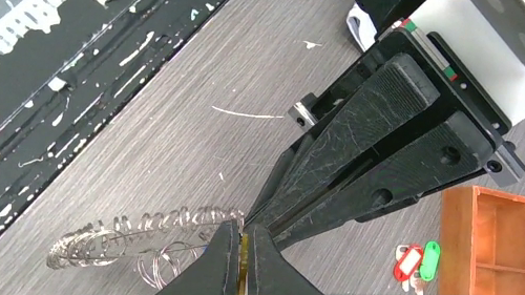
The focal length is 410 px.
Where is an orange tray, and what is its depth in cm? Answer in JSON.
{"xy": [501, 238], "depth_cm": 51.7}
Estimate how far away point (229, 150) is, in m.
0.43
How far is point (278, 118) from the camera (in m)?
0.45
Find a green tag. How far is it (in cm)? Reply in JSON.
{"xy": [431, 256], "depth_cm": 49.1}
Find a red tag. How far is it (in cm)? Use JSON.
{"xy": [410, 261], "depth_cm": 47.8}
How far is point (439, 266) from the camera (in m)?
0.49
